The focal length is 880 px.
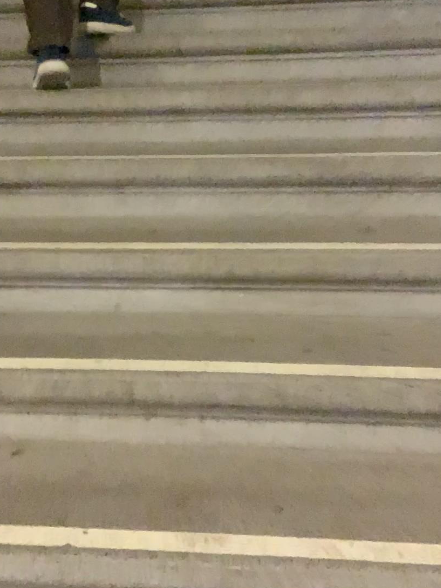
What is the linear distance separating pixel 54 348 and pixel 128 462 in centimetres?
30

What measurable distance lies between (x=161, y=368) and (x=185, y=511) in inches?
11.9

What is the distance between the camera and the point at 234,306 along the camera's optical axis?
6.12ft

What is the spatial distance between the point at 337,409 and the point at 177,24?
1643mm

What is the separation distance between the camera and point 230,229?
1.98 m

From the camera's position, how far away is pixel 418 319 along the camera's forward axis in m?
1.80

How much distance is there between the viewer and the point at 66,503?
1449 mm

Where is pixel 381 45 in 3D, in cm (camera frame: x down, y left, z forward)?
(-74, -48, 259)

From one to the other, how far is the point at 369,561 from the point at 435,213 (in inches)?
35.9

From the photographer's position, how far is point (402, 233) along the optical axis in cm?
194

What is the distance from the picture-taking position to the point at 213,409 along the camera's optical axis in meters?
1.62

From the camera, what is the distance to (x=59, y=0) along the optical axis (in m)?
2.54

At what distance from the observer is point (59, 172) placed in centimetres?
222

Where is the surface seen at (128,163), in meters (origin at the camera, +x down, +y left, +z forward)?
(-0.33, 0.24, 2.23)

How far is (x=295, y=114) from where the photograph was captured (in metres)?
2.36

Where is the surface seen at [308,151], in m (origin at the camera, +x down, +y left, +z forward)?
(-0.36, -0.22, 2.22)
